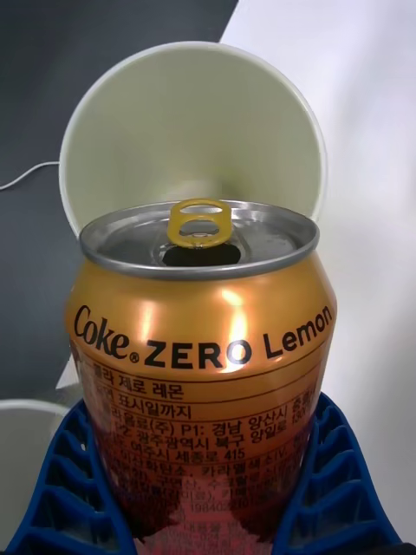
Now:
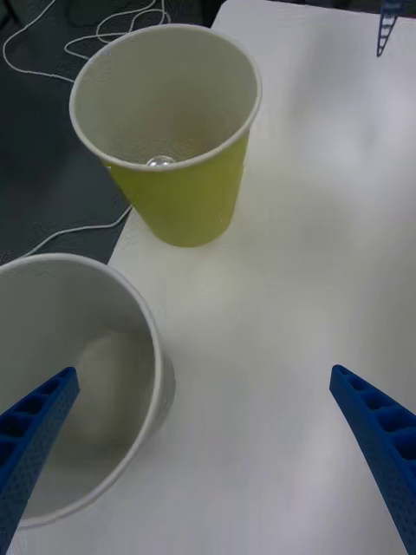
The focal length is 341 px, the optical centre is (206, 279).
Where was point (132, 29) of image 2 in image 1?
out of view
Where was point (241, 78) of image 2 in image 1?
[301, 145]
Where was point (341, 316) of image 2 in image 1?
[348, 385]
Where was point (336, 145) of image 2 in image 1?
[386, 172]
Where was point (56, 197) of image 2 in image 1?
[42, 116]
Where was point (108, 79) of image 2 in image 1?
[116, 109]
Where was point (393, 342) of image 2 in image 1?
[394, 418]
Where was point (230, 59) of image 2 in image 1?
[292, 114]
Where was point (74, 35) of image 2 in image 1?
out of view
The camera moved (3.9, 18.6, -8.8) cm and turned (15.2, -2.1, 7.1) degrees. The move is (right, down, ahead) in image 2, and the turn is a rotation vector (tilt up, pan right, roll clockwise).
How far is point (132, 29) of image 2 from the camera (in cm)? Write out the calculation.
In image 1: out of view, so can't triangulate
Depth ≈ 196.0 cm
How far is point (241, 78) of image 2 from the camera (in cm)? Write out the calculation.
In image 1: (301, 145)
Lens distortion: small
With the camera's turn undone = (301, 145) rotated by (-15.2, 2.1, -7.1) degrees = (297, 230)
Disparity in y = 230 - 78 = 152 px
Pixels from centre = 230 - 279 = -49 px
Depth = (focal length × move down - pixels from centre × move ahead) / disparity = (341 × 18.6 - (-49) × (-8.8)) / 152 = (6342.6 - 431.2) / 152 = 5911.4 / 152 = 38.9 cm
